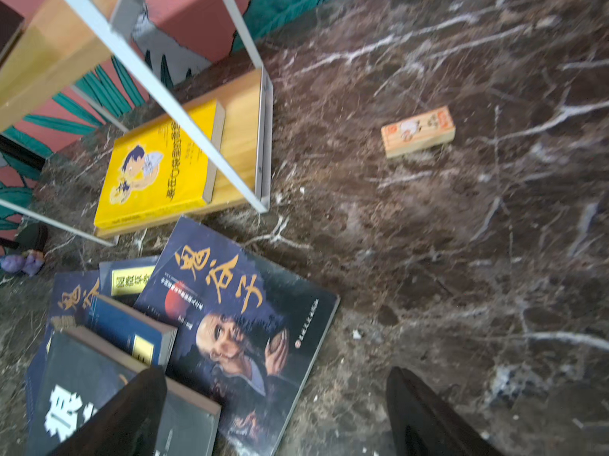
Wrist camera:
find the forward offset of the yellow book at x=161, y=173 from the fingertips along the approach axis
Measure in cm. Around 28.8cm.
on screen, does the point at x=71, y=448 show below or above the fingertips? Below.
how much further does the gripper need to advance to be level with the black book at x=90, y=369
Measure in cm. Around 11.9cm.
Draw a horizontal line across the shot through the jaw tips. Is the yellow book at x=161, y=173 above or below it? Above.
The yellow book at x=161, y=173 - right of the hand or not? Nope.
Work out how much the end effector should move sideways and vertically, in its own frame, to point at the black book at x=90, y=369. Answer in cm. Left by 18.6cm, down by 14.6cm.
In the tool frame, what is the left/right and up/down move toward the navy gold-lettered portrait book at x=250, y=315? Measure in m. Left by 0.020m, down by 0.094m.
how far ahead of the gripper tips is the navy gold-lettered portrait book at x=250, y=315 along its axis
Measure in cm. Around 13.4cm.
